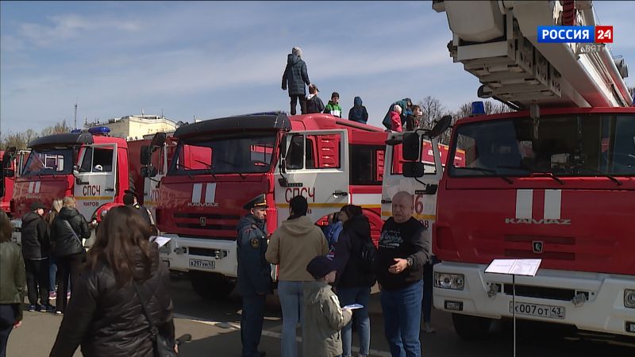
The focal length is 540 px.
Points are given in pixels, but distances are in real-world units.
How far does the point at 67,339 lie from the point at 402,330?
8.84 feet

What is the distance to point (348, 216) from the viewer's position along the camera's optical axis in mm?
5469

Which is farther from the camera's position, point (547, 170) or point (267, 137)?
point (267, 137)

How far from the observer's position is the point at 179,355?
18.7 ft

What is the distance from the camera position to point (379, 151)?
341 inches

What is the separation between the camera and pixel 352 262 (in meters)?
5.11

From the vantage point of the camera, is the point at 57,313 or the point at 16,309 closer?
the point at 16,309

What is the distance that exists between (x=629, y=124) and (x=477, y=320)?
2655 millimetres

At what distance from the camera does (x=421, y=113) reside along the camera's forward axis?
995 cm

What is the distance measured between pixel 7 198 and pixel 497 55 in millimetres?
14587

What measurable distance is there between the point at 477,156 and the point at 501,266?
1441 mm

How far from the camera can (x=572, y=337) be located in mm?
6484

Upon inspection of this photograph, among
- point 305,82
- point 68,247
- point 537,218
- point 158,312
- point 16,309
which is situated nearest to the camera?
point 158,312

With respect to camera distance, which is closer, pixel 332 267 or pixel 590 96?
pixel 332 267

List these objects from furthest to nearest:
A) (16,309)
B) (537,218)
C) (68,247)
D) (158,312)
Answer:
(68,247) > (537,218) > (16,309) > (158,312)

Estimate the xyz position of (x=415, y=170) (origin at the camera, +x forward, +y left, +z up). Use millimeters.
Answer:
(6129, -1112, 86)

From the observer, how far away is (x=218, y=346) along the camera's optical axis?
20.4ft

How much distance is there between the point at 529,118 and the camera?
5512mm

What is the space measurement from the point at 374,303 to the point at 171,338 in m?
6.10

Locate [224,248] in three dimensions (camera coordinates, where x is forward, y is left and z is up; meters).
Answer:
(7.29, 1.26, -0.95)

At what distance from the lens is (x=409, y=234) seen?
14.8ft

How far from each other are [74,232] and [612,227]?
21.8 ft

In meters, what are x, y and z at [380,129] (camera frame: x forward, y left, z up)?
(9.88, -1.15, 0.89)
